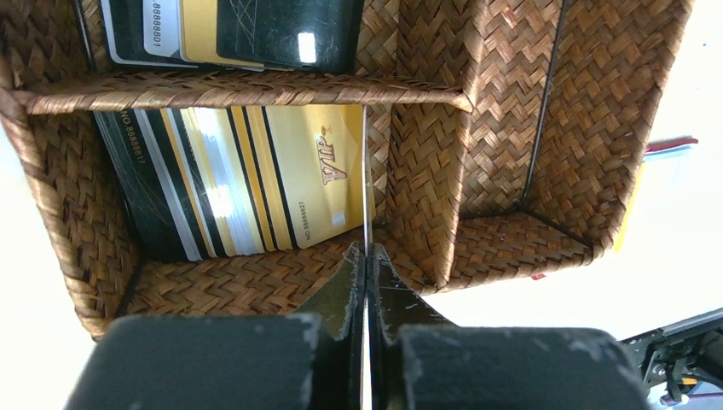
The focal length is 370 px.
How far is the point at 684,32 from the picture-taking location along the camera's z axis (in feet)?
0.555

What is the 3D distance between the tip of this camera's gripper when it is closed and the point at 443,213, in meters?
0.048

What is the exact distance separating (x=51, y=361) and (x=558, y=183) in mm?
332

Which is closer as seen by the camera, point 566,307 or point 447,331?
point 447,331

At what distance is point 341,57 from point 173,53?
3.25 inches

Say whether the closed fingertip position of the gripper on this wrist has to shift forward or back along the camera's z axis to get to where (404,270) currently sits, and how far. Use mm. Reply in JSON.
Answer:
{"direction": "forward", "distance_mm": 43}

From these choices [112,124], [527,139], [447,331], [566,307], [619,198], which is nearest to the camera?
[447,331]

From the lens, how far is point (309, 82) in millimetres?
156

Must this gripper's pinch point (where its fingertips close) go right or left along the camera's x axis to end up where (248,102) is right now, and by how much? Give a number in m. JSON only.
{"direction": "left", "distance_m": 0.041}

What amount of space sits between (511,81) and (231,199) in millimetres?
189

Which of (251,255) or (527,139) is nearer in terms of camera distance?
(251,255)

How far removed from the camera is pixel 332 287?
9.9cm

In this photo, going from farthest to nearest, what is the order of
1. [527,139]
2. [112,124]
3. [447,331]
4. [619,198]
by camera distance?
[527,139]
[619,198]
[112,124]
[447,331]

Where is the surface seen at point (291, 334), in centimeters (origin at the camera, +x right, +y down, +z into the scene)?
(-0.7, 1.1, 3.3)

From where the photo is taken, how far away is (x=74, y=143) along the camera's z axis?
0.138 meters

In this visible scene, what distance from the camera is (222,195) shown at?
0.192 m

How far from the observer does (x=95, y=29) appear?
162mm

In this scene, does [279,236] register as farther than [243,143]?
Yes

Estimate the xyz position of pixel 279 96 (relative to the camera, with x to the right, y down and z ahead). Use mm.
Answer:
(-31, -38, 128)

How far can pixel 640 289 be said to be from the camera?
0.385 m

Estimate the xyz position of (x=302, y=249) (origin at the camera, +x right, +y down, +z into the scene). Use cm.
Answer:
(-3.8, 2.6, 21.2)

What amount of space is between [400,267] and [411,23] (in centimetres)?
12.8

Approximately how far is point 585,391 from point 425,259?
16.4 cm

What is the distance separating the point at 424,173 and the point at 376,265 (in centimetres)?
8.5

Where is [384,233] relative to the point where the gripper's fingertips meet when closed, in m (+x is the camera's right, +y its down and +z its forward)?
(0.010, -0.001, 0.084)

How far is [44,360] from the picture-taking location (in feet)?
0.695

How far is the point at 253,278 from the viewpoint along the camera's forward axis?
0.183 m
